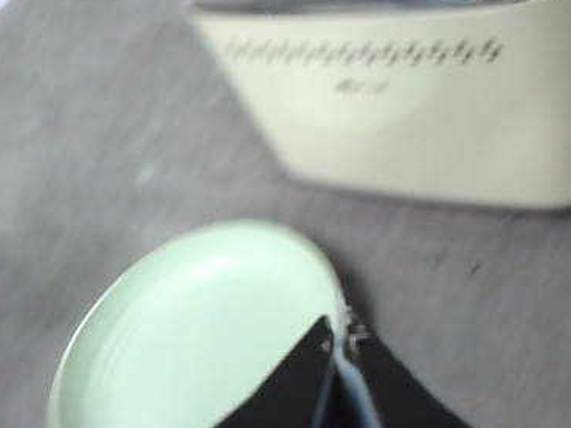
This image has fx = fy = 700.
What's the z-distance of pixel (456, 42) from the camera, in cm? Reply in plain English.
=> Seen from the camera, pixel (456, 42) lies at a depth of 33 cm.
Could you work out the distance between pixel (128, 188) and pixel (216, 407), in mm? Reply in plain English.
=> From pixel (128, 188) to pixel (216, 407) it is 247 mm.
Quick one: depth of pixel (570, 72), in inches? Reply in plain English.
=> From where the picture was taken, pixel (570, 72) is about 13 in away.
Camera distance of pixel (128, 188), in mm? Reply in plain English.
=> The range from the camera to pixel (128, 188) is 615 mm.
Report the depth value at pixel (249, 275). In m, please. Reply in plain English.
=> In this image, the depth of pixel (249, 275) is roughly 0.49 m.
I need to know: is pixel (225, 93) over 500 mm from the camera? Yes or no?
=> Yes
